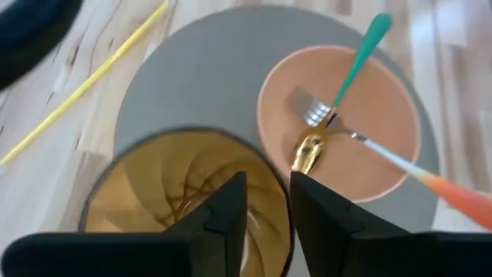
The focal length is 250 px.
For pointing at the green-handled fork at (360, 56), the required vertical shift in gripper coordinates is up.
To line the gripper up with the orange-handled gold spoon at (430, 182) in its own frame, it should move 13.8 cm right and 4.5 cm down.
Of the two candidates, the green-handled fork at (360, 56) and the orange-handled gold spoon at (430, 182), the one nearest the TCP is the orange-handled gold spoon.
